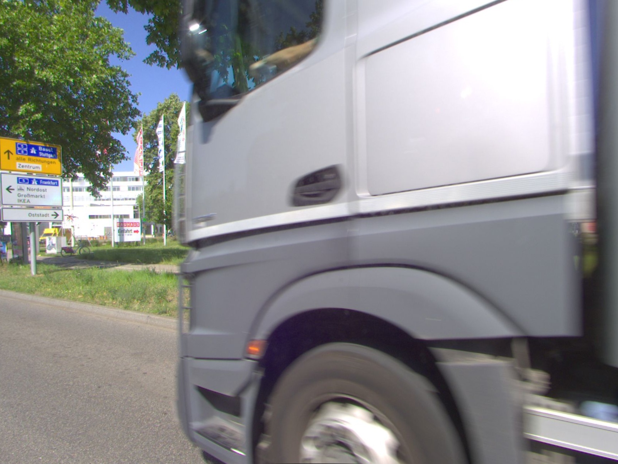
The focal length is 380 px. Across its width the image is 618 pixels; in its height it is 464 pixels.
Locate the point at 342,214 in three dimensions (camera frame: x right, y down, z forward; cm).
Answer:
(16, -8, 183)

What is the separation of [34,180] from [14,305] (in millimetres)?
7337

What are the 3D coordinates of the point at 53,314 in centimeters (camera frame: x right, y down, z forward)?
(-524, 164, 786)

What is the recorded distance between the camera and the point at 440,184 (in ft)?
5.18

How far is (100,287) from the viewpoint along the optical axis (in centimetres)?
978

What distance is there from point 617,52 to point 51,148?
58.7 ft

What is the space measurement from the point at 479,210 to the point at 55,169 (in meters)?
17.4

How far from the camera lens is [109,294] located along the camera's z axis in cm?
836

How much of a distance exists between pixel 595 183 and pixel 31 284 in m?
14.1

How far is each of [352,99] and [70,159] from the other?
22.9 metres

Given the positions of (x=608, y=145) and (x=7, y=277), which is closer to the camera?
(x=608, y=145)

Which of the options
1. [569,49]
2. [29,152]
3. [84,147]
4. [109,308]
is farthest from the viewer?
[84,147]

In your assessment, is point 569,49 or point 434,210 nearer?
point 569,49

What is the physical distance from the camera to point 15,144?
14.2m

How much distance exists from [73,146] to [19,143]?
499 cm

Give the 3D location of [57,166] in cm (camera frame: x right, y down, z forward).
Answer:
(-987, -247, 1518)

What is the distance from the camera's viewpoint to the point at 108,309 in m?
7.80

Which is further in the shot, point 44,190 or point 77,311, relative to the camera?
point 44,190

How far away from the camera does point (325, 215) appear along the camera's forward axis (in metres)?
1.83

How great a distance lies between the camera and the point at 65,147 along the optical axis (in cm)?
1699

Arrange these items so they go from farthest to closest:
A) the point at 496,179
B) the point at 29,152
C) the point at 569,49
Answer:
the point at 29,152 > the point at 496,179 > the point at 569,49

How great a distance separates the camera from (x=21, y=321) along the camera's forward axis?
23.7 feet

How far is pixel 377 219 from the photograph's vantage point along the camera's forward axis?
162 centimetres
